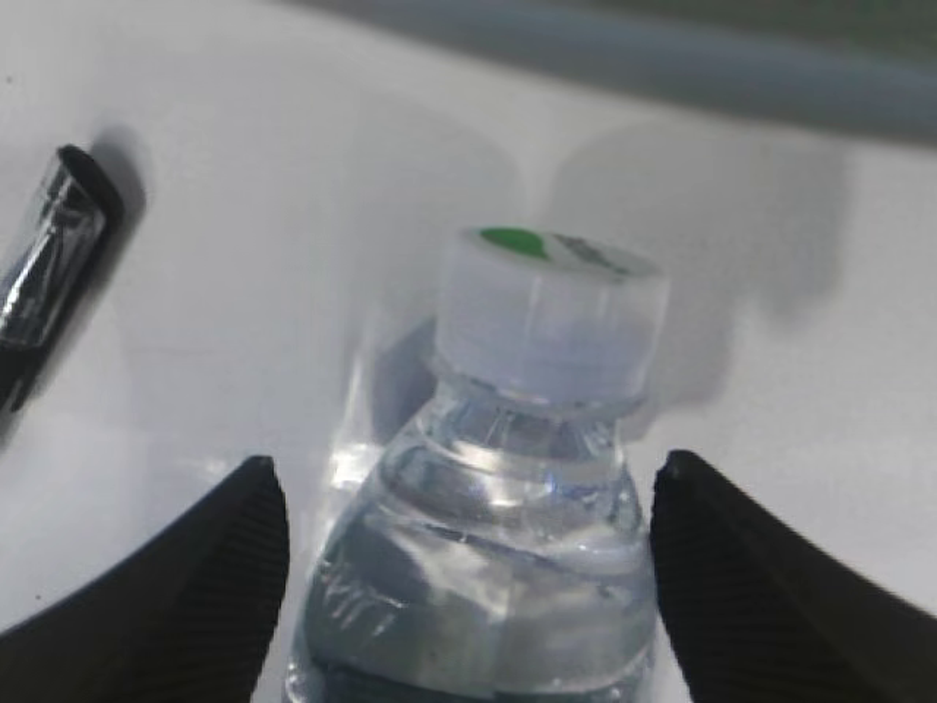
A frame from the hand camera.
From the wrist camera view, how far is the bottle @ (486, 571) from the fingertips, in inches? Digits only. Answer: 0.9
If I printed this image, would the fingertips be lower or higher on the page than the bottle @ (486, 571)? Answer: higher
